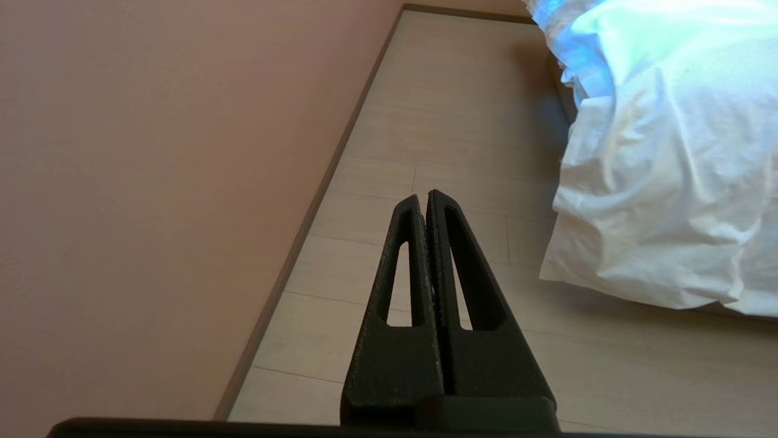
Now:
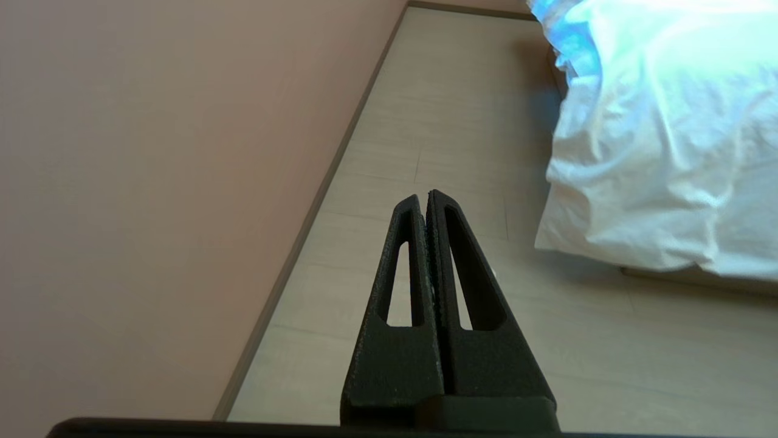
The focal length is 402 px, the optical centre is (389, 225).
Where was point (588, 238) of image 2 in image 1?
[599, 274]
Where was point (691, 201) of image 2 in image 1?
[715, 236]
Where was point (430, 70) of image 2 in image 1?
[427, 77]
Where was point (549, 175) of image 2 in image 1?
[556, 204]
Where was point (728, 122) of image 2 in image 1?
[757, 150]
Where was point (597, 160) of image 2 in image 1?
[610, 190]
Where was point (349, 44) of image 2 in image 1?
[340, 55]
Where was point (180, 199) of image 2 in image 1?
[132, 257]
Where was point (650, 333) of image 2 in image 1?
[665, 369]
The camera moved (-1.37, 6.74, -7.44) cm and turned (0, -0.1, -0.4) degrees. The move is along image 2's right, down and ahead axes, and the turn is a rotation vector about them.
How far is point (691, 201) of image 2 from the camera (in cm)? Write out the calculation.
In image 1: (715, 236)
Lens distortion: small
Without the rotation = (715, 236) rotated by (0, 0.1, 0.4) degrees = (716, 238)
Shift in y = 238 - 201 = 37 px
Pixels from centre = 238 - 225 = 13 px
Depth = (focal length × move down - pixels from centre × move ahead) / shift = (402 × 6.74 - 13 × (-7.44)) / 37 = (2709.48 - (-96.72)) / 37 = 2806.2 / 37 = 75.8 cm
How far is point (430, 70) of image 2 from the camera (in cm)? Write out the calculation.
In image 1: (427, 77)
Lens distortion: small
Without the rotation = (427, 77) rotated by (0, 0.1, 0.4) degrees = (429, 77)
Shift in y = 77 - 70 = 7 px, too small to triangulate
Depth by eye ≈ 202.3 cm
